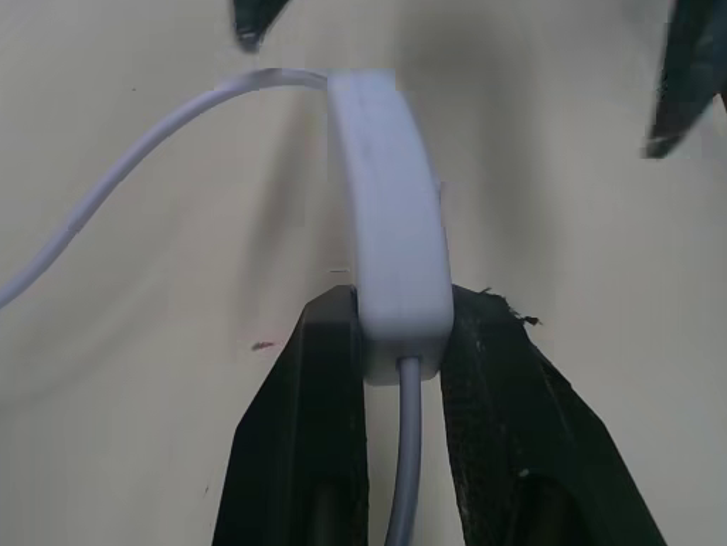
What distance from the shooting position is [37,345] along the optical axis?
0.183 metres

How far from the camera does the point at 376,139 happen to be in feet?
0.305

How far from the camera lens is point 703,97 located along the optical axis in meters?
0.094

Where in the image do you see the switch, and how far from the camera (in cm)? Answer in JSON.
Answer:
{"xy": [386, 238], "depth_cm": 8.3}

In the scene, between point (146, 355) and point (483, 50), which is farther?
point (483, 50)

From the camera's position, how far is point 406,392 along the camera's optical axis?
3.31 inches

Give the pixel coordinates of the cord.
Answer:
[105,189]

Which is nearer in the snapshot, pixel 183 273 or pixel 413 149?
pixel 413 149

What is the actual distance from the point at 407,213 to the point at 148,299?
0.135m

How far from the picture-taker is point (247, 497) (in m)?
0.063

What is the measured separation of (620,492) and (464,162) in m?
0.174

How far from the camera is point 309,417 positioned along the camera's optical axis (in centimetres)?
6.6

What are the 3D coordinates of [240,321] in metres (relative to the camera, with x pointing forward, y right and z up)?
(0.186, -0.041, -0.016)

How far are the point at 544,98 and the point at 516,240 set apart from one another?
80mm

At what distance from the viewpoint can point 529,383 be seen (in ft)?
0.230

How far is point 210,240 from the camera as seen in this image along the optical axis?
0.206 metres

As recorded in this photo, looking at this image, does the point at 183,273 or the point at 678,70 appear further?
the point at 183,273

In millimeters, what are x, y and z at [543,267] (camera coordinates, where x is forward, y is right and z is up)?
(190, 61, 2)

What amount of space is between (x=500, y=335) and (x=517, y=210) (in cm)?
13.9
